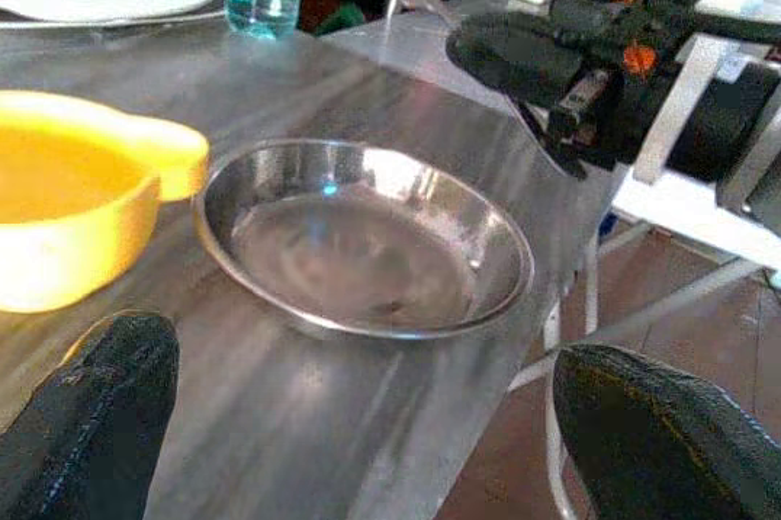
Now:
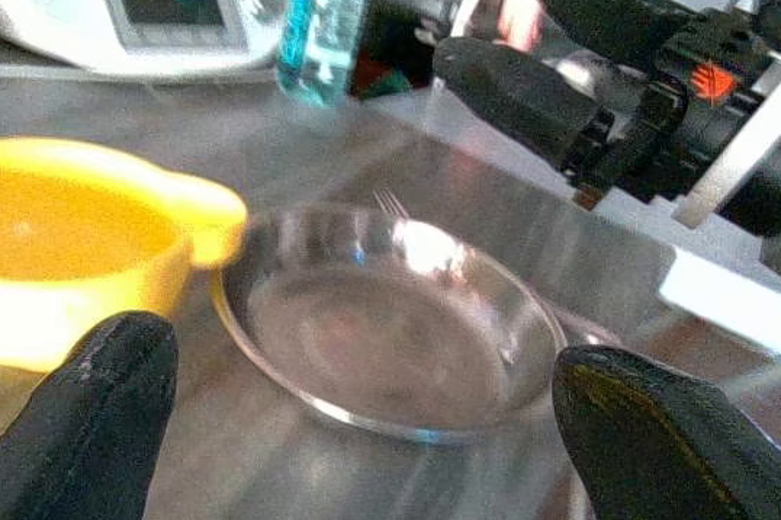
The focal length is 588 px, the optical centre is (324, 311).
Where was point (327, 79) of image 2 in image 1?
[278, 16]
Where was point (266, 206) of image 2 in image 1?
[230, 142]
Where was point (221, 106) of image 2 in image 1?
[173, 49]
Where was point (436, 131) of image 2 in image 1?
[392, 62]
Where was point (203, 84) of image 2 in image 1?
[153, 26]
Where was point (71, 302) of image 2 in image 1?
[50, 239]
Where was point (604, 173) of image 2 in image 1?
moved
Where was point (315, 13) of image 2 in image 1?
out of view
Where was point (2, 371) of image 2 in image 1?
out of view
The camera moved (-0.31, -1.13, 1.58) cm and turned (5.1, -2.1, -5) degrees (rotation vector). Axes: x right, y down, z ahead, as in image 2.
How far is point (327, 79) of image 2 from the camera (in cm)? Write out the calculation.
Same point in image 1: (278, 16)
Lens distortion: small
With the camera's turn undone = (278, 16) rotated by (-5.1, 2.1, 5) degrees = (324, 77)
Disparity in x = 324 - 327 = -3 px, too small to triangulate
Estimated depth ≈ 55.4 cm
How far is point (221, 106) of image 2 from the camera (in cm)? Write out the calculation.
Same point in image 1: (173, 49)
Lens distortion: small
With the camera's turn undone = (173, 49) rotated by (-5.1, 2.1, 5) degrees = (221, 101)
Disparity in y = 101 - 106 = -5 px, too small to triangulate
Estimated depth ≈ 49.2 cm
